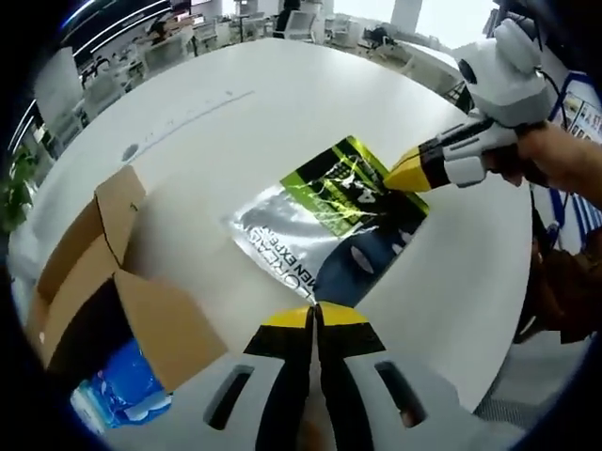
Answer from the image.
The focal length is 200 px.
**Question:** How far off is the surface at (442, 304) from whoever took this picture? Answer in centimeters. Tell me briefly.
**Answer:** Somewhere near 14.2 cm.

**Question:** Checking: how far is the surface at (314, 69) from my camera right now? Answer in centimeters. Tell me briefly.
**Answer:** Roughly 37.6 cm from the viewpoint.

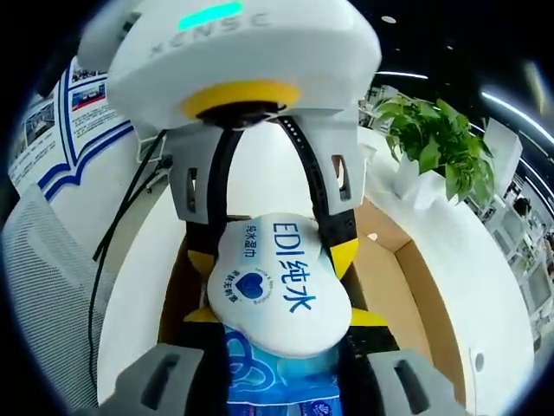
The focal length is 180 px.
**Question:** How far off is the surface at (336, 191) from whoever took this picture? Answer in centimeters. Tell me briefly.
**Answer:** Somewhere near 9.3 cm.

**Question:** Checking: how far is the surface at (285, 250) from my camera right now? Answer in centimeters. Tell me briefly.
**Answer:** Roughly 10.2 cm from the viewpoint.

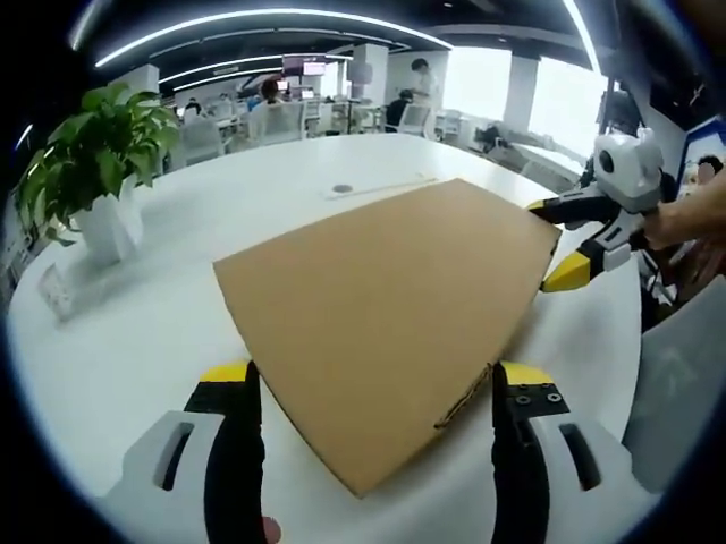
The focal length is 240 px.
**Question:** How far off is the surface at (436, 304) from whoever took this picture? Answer in centimeters. Tell me briefly.
**Answer:** Somewhere near 12.4 cm.

**Question:** Checking: how far is the surface at (203, 273) from my camera right now? Answer in centimeters. Tell me briefly.
**Answer:** Roughly 24.9 cm from the viewpoint.

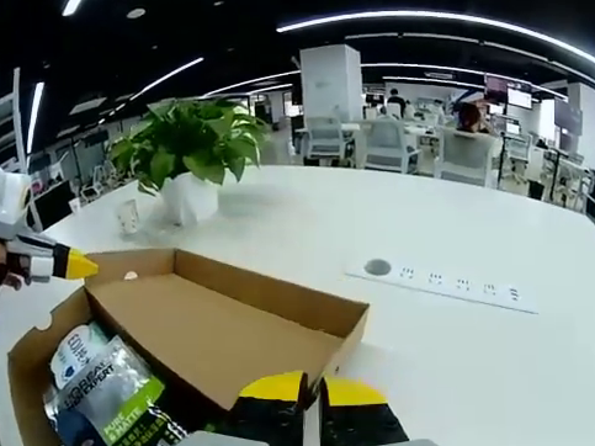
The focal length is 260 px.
**Question:** How far off is the surface at (420, 81) from whoever took this picture? Answer in centimeters. Tell me briefly.
**Answer:** Somewhere near 527.7 cm.

**Question:** Checking: how far is the surface at (198, 143) from my camera right now? Answer in centimeters. Tell me briefly.
**Answer:** Roughly 51.0 cm from the viewpoint.

